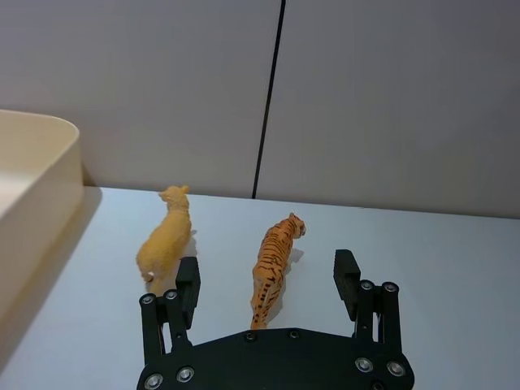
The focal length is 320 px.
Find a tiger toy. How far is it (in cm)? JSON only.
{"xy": [275, 263], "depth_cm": 23.7}
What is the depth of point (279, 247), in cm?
25.1
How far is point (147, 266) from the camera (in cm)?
22.5
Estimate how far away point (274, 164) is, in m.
0.368
